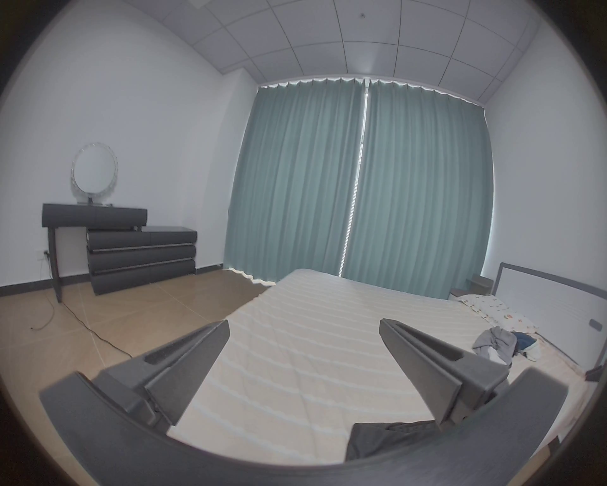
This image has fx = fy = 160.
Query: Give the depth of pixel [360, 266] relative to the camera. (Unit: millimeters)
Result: 1724 millimeters
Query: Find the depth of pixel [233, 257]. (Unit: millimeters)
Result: 2222 millimeters
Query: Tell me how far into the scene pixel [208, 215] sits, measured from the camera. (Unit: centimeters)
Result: 187.9 centimeters
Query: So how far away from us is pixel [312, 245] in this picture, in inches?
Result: 74.0 inches
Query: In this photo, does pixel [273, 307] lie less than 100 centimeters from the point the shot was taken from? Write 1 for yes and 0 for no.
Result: 1
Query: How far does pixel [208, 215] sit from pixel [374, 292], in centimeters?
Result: 201.6 centimeters
